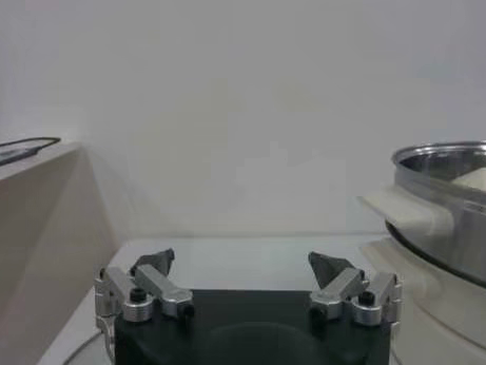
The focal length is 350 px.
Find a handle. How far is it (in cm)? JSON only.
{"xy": [421, 218], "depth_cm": 27.5}
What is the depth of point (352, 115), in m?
0.645
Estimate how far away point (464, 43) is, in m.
0.609
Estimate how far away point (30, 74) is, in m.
0.646
